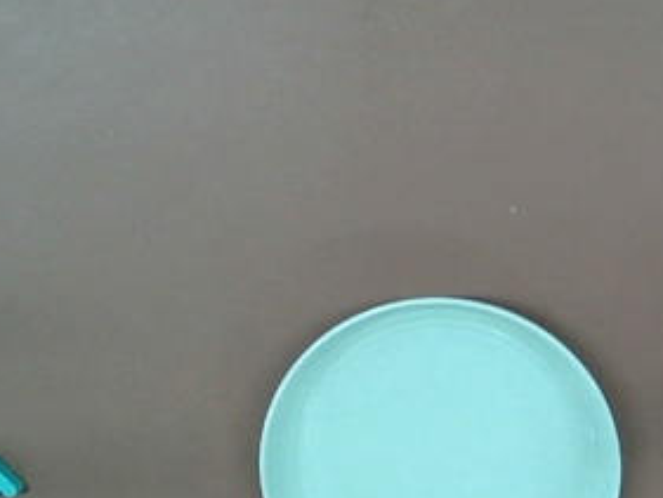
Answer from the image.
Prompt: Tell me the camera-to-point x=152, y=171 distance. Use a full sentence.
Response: The depth of point x=152, y=171 is 52.2 centimeters.

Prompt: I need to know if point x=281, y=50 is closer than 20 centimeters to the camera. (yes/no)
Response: No.

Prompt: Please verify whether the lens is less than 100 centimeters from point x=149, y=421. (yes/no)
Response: Yes.

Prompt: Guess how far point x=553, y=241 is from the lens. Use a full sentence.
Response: From the lens, point x=553, y=241 is about 48.4 centimeters away.

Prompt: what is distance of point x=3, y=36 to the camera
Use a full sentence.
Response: In this image, the depth of point x=3, y=36 is roughly 52.5 centimeters.

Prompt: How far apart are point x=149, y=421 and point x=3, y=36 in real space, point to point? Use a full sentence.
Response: Point x=3, y=36 lies at a distance from point x=149, y=421 of about 22.3 centimeters.

